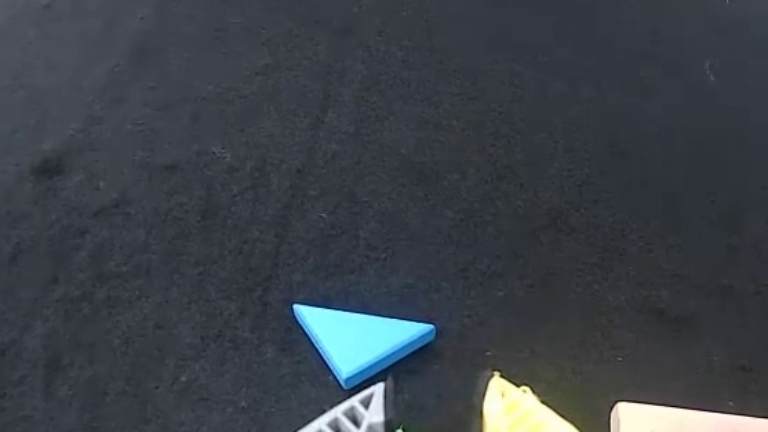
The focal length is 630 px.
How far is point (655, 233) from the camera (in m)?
0.205
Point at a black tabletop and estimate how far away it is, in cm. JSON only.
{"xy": [552, 137], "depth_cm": 23.1}
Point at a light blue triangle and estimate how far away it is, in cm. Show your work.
Location: (361, 341)
Edges: (354, 387), (365, 313)
Size in the image = sqrt((365 - 354)^2 + (387 - 313)^2) = 75 px
Actual size: about 2.1 cm
Distance = focal length * actual size / size in the image = 630 * 2.1 / 75 = 17.6 cm
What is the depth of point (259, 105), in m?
0.240
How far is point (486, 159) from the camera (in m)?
0.224
